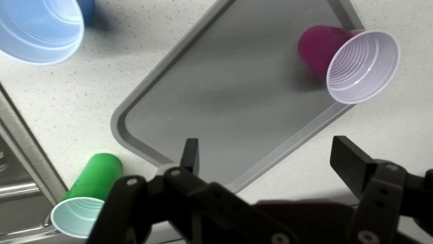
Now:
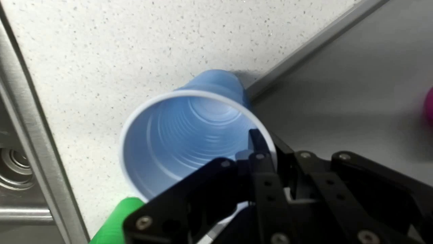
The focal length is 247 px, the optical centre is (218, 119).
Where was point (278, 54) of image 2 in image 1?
[188, 24]
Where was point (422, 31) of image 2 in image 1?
out of view
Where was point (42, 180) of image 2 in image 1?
[18, 152]
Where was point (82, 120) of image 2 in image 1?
[43, 96]
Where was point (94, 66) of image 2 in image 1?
hidden
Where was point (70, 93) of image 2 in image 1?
[27, 75]
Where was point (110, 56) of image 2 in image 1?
hidden
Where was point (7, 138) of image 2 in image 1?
out of view
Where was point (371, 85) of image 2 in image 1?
[260, 40]
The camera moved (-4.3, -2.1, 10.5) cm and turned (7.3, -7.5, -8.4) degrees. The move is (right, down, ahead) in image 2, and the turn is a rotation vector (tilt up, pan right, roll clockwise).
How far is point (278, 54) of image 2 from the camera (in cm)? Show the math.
Match in image 1: (188, 24)
Lens distortion: small
Corrected for the turn = (188, 24) rotated by (-7.3, 7.5, 8.4) degrees = (232, 58)
Shift in x = 232 − 278 = -46 px
Pixels from centre = 232 − 218 = 14 px
Depth = (focal length × move right − pixels from centre × move ahead) / shift = (247 × (-4.3) − 14 × 10.5) / (-46) = (-1062.1 − 147) / (-46) = -1209.1 / (-46) = 26.3 cm
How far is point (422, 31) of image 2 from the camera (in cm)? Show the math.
Match in image 1: out of view, so can't triangulate
Estimated depth ≈ 24.8 cm
